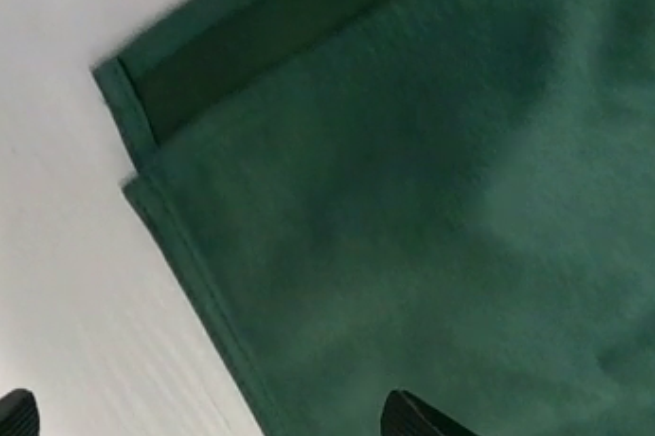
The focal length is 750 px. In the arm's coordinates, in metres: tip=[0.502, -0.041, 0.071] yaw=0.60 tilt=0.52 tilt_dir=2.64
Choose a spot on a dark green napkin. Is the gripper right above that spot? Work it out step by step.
Dark green napkin: at (477, 152)
Going straight down, the gripper lands at: (261, 306)
Offset right in the picture ≈ 0.050 m
Offset up in the picture ≈ 0.043 m
Picture right, in the arm's axes = (cos(yaw), sin(yaw)) = (cos(0.60), sin(0.60)) = (0.825, 0.565)
Picture up, in the arm's axes = (-sin(yaw), cos(yaw)) = (-0.565, 0.825)
Move = offset right × picture right + offset up × picture up = 0.050 × (0.825, 0.565) + 0.043 × (-0.565, 0.825) = (0.017, 0.064) m
Goal = tip + move = (0.502, -0.041) + (0.017, 0.064) = (0.519, 0.023) m
Length of the move = √(0.017² + 0.064²) = 0.066 m
Lined up (within 0.02 m)? 0.066 ≥ 0.02, so no
